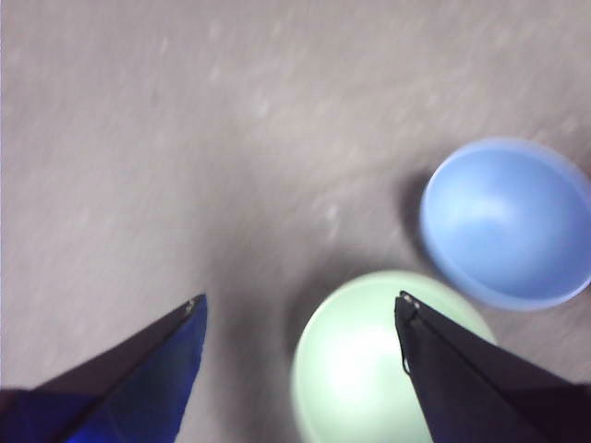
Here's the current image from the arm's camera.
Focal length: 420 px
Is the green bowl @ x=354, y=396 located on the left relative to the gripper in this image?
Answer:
no
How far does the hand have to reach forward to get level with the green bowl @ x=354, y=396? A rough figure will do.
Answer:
7 inches
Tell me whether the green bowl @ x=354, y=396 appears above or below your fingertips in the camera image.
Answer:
below
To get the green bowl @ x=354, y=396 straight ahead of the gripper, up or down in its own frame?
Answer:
down
